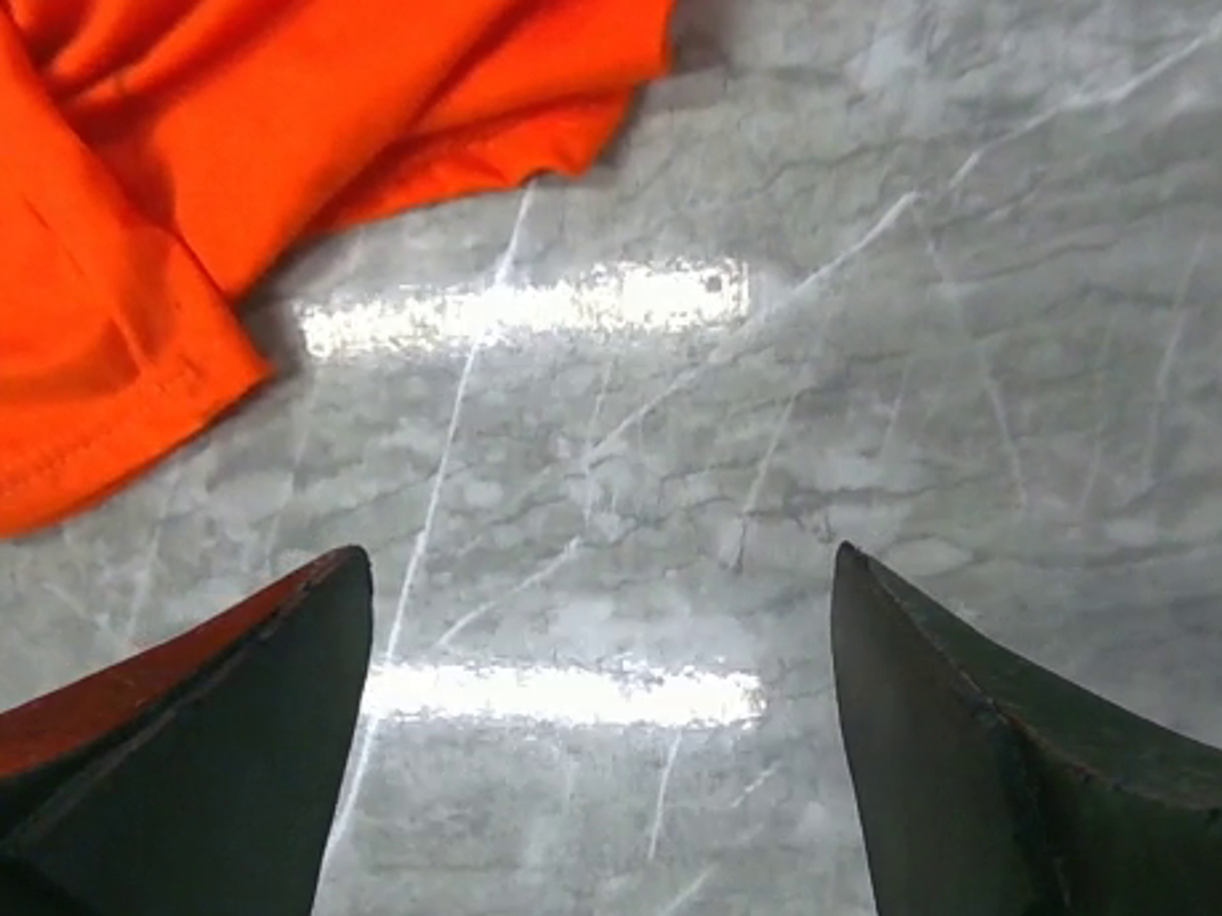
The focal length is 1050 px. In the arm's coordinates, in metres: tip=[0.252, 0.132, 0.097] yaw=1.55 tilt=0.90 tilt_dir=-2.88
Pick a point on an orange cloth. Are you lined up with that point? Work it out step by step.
Orange cloth: at (89, 59)
Spot straight below the gripper: (746, 523)
Gap right in the picture ≈ -0.164 m
Gap up in the picture ≈ 0.113 m
Picture right, in the arm's axes = (cos(yaw), sin(yaw)) = (cos(1.55), sin(1.55)) = (0.021, 1.000)
Picture up, in the arm's axes = (-sin(yaw), cos(yaw)) = (-1.000, 0.021)
Move = gap right × picture right + gap up × picture up = -0.164 × (0.021, 1.000) + 0.113 × (-1.000, 0.021) = (-0.116, -0.162) m
Target = tip + move = (0.252, 0.132) + (-0.116, -0.162) = (0.136, -0.030) m
Length of the move = √((-0.116)² + (-0.162)²) = 0.199 m
Lined up (within 0.02 m)? 0.199 ≥ 0.02, so no
